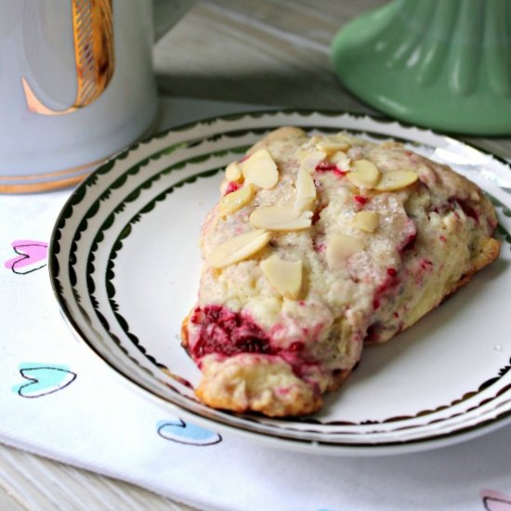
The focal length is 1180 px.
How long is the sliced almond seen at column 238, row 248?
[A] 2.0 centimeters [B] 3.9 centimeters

[A]

